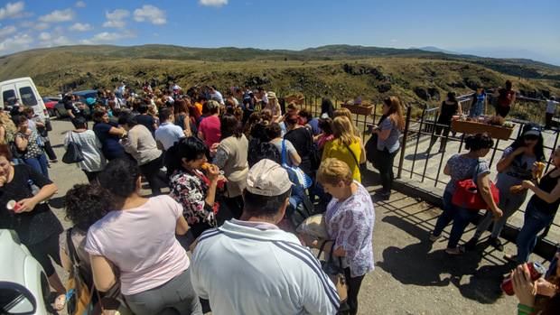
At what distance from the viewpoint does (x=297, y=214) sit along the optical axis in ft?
9.71

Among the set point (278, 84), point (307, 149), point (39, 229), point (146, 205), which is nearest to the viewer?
point (146, 205)

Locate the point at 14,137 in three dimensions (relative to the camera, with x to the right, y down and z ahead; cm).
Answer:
(-477, -36, 486)

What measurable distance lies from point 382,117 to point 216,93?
227 inches

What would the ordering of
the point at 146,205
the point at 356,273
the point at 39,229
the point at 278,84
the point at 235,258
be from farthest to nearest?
the point at 278,84 > the point at 39,229 > the point at 356,273 > the point at 146,205 > the point at 235,258

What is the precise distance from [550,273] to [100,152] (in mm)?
6064

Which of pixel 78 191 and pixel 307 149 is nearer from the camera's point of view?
pixel 78 191

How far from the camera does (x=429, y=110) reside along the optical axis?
8070mm

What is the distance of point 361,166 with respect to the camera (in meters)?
5.61

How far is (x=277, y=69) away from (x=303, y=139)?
65230 millimetres

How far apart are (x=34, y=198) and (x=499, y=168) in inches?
208

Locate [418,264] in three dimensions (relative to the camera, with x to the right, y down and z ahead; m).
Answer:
(1.82, 1.41, 3.56)

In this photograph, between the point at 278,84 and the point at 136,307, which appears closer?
the point at 136,307

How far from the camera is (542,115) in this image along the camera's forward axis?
13.4 m

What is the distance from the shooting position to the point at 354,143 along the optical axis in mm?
3580

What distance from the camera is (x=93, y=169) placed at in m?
4.78

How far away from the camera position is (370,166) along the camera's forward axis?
609cm

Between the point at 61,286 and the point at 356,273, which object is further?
the point at 61,286

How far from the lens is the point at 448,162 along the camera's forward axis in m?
3.38

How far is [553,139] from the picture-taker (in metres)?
8.10

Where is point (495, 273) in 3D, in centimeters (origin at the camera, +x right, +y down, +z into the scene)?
(267, 144, 336)

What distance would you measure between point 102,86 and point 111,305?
191 feet

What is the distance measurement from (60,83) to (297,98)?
6887 centimetres
